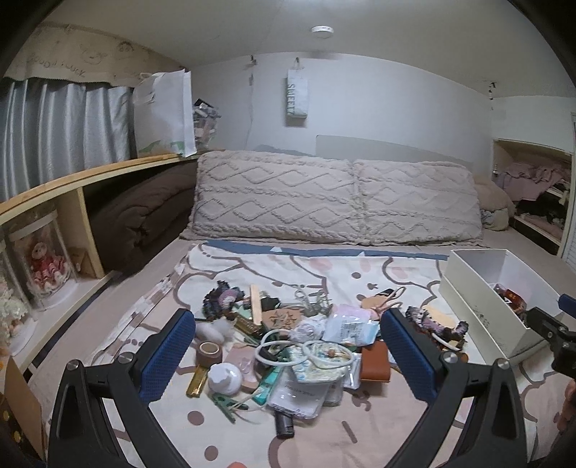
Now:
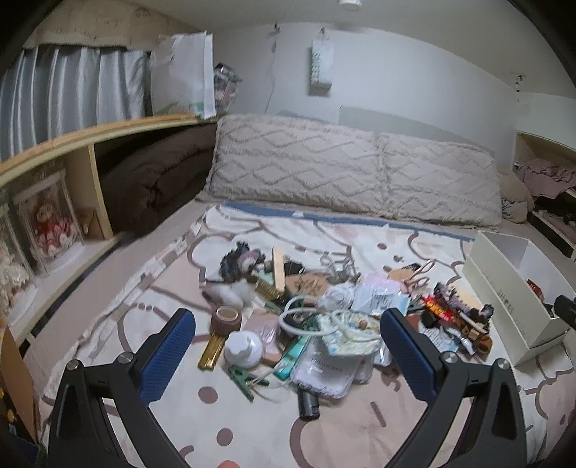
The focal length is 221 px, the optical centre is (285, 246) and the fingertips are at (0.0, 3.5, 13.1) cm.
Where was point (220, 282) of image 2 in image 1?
[203, 320]
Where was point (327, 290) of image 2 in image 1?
[299, 323]
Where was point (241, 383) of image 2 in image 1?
[223, 408]
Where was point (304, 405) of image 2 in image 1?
[280, 425]
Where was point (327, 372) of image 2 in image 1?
[299, 397]
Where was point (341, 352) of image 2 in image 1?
[308, 380]
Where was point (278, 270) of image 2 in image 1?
[255, 306]
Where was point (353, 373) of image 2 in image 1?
[323, 396]
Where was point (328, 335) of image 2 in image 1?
[297, 365]
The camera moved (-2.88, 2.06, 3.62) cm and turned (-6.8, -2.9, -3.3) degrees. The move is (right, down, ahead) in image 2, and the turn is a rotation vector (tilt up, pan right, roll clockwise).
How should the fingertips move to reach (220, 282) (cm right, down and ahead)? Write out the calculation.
In image 1: (203, 320)
Lens distortion: small
Corrected for the turn = (203, 320) rotated by (6.8, 2.9, 3.3) degrees = (215, 287)
Parallax in x = 215 − 220 = -5 px, too small to triangulate
Depth by eye ≈ 32.6 cm
Right of the camera ≈ -10.0 cm
Down from the camera ≈ 5.5 cm
From the fingertips = (right, down, depth) − fingertips = (-10.0, 5.5, 32.6) − (0.0, 3.5, 13.1) = (-10.0, 2.0, 19.5) cm
Would the fingertips close on that exact spot? no
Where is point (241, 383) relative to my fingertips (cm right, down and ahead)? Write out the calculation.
In image 1: (223, 408)
Lens distortion: too large to triangulate
Depth by eye ≈ 21.8 cm
Right of the camera ≈ -5.2 cm
Down from the camera ≈ 15.9 cm
From the fingertips = (right, down, depth) − fingertips = (-5.2, 15.9, 21.8) − (0.0, 3.5, 13.1) = (-5.2, 12.4, 8.7) cm
Would the fingertips close on that exact spot? no
